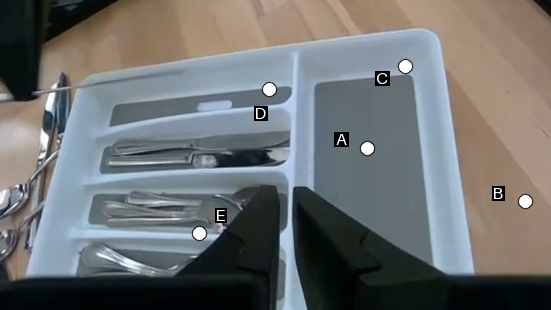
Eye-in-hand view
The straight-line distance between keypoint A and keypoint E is 17.6 cm.
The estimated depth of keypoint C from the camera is 35.0 cm.
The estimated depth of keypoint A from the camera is 34.1 cm.
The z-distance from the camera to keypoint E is 33.0 cm.
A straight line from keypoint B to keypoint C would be 15.2 cm long.
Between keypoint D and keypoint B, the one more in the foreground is keypoint B.
